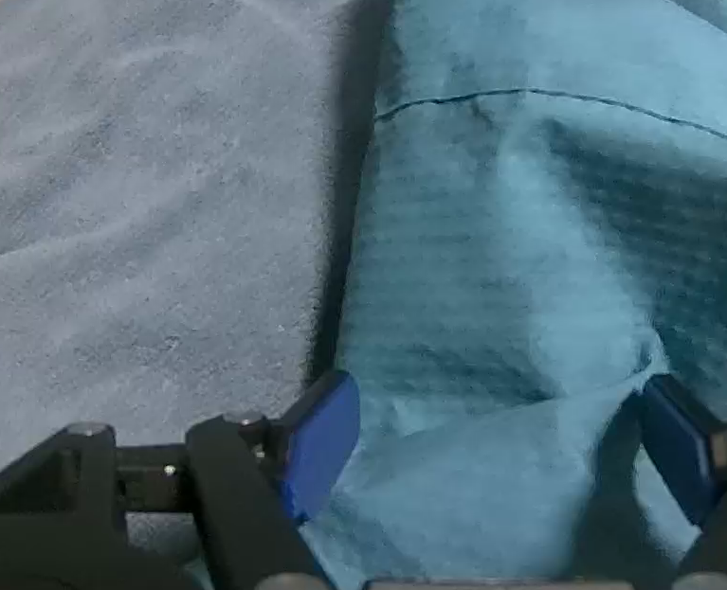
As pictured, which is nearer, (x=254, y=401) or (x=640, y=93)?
(x=640, y=93)

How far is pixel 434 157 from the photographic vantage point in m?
0.187

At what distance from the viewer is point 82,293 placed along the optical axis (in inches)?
9.10

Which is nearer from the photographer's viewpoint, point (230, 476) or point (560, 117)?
point (230, 476)

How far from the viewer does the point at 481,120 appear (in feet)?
0.601

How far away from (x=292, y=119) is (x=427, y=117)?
3.96 inches

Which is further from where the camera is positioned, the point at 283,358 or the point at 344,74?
the point at 344,74

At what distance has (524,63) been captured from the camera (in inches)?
7.24

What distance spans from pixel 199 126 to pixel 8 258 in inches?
3.64

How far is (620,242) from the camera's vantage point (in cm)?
17.9

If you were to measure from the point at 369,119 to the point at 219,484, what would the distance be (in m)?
0.212

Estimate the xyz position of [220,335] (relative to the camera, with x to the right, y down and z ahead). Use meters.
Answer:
(-0.047, 0.014, 0.229)

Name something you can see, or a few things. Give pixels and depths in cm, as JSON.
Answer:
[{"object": "teal hooded jacket", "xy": [671, 212], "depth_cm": 17.3}, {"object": "blue bedspread", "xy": [102, 116], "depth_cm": 27.8}]

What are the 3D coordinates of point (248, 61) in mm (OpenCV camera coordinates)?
(-52, -98, 293)

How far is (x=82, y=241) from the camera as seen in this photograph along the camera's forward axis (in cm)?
24.2

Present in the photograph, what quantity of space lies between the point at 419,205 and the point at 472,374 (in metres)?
0.046

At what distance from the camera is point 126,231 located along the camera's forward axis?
0.804ft

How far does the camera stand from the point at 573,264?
0.178 m
